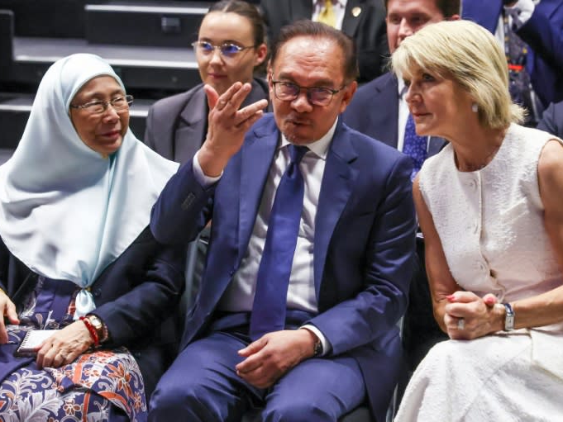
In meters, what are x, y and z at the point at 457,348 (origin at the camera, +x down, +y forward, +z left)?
(0.33, 4.31, -0.42)

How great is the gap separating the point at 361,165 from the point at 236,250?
0.42 meters

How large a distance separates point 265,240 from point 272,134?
1.15 feet

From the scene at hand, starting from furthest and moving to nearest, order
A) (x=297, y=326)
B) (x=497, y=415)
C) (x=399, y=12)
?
(x=399, y=12), (x=297, y=326), (x=497, y=415)

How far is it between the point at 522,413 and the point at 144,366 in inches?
53.4

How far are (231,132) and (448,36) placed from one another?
601 millimetres

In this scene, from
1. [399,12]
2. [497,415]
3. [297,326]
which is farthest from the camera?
[399,12]

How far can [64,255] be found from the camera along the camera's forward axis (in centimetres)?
532

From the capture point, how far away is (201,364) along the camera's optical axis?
4.68 meters

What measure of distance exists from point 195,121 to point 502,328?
8.76 feet

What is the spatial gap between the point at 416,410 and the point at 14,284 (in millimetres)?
1622

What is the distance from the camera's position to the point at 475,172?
15.3ft

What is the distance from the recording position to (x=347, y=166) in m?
5.00

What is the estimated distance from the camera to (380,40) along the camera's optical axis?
7.88 metres

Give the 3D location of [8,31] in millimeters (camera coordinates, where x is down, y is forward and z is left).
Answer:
(-912, 9195, 1387)

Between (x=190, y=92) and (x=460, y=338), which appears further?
(x=190, y=92)

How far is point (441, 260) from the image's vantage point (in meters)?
4.83

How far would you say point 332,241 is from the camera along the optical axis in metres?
4.92

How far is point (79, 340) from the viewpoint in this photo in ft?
16.3

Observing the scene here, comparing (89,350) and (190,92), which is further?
(190,92)

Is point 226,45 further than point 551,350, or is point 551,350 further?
point 226,45

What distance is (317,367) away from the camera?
467 centimetres

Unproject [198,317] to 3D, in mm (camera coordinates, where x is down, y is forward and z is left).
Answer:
(296, 5020, 230)
